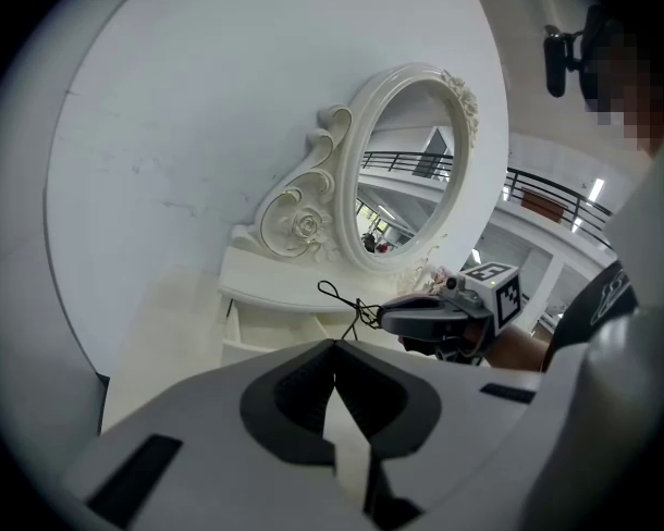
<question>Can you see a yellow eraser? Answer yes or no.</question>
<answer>no</answer>
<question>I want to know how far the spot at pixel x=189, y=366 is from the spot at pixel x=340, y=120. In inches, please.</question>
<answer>approx. 17.5 inches</answer>
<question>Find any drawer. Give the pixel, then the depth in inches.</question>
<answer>x=265, y=330, 10.5 inches</answer>
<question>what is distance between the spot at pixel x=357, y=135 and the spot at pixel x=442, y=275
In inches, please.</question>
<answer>approx. 25.9 inches</answer>
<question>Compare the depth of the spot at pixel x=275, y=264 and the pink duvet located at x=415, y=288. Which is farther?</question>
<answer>pink duvet not found</answer>
